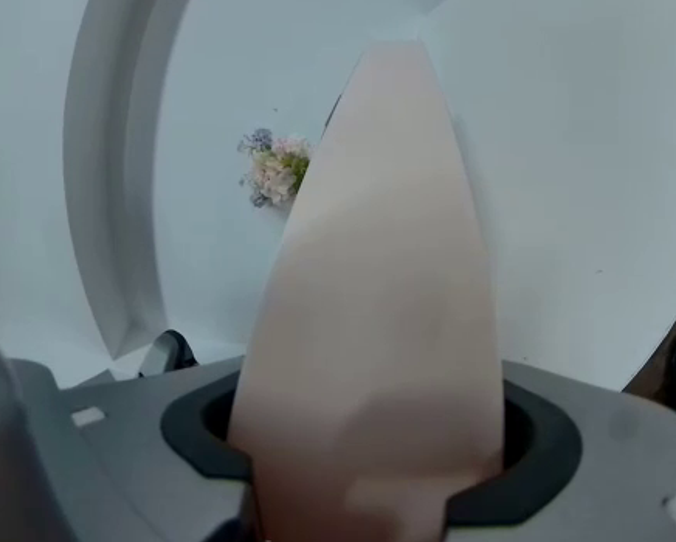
In camera coordinates, the point at x=202, y=112 has a depth of 45.3 centimetres.
In this photo, of the point at x=242, y=249 and the point at x=284, y=92, the one closer to the camera is the point at x=284, y=92.
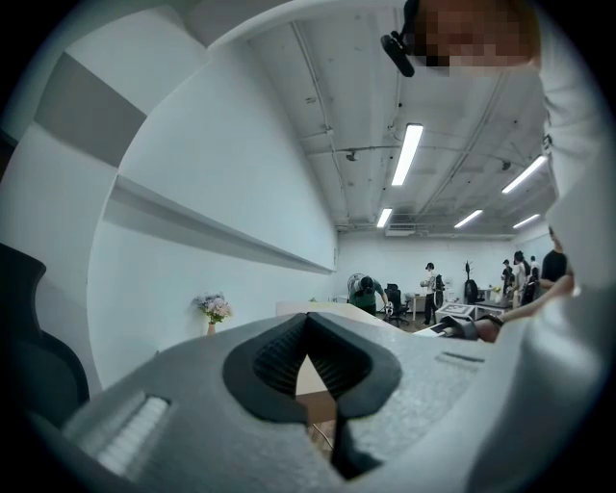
In camera coordinates, the point at x=419, y=190 has a depth of 303.8 centimetres.
In this photo, of the point at x=195, y=247 and the point at x=310, y=166, the one closer to the camera is the point at x=195, y=247.
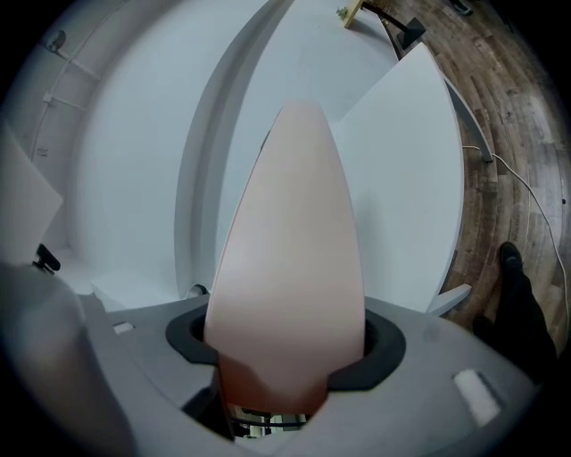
In camera coordinates, the point at x=220, y=128 has a depth of 60.7 centimetres.
In this photo, of the point at x=182, y=253 and the point at x=234, y=289, the one closer to the camera is the point at x=234, y=289.
